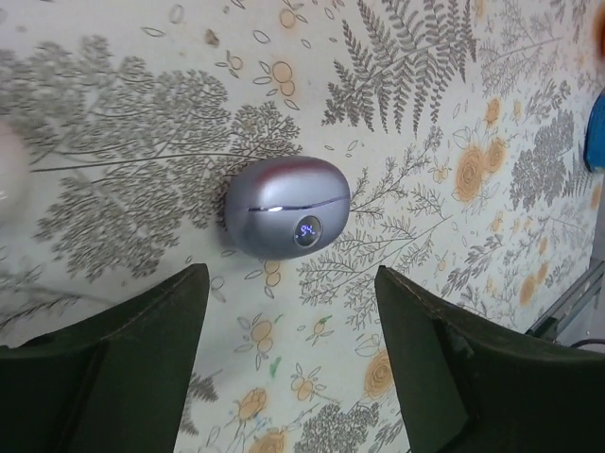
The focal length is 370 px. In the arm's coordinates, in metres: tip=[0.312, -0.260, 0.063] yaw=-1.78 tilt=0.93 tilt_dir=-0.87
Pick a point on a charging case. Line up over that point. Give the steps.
Charging case: pixel (286, 203)
Spot straight below the gripper: (257, 261)
Error right in the picture ≈ 0.006 m
Error up in the picture ≈ 0.028 m
Picture right, in the arm's axes = (cos(yaw), sin(yaw)) = (cos(-1.78), sin(-1.78)) = (-0.208, -0.978)
Picture up, in the arm's axes = (-sin(yaw), cos(yaw)) = (0.978, -0.208)
Move = error right × picture right + error up × picture up = 0.006 × (-0.208, -0.978) + 0.028 × (0.978, -0.208) = (0.026, -0.012) m
New position = tip + move = (0.312, -0.260) + (0.026, -0.012) = (0.338, -0.272) m
Length of the move = √(0.026² + (-0.012)²) = 0.029 m
Lined up before the move (within 0.02 m)? 0.029 ≥ 0.02, so no
